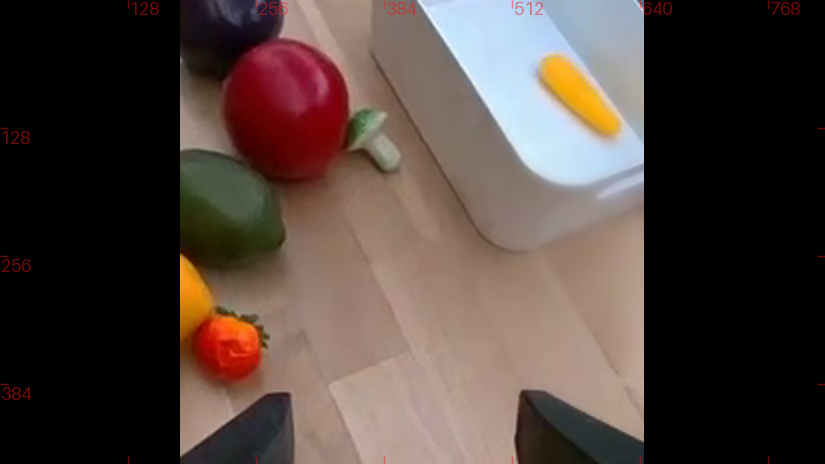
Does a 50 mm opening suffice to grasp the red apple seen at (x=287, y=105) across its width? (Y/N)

N

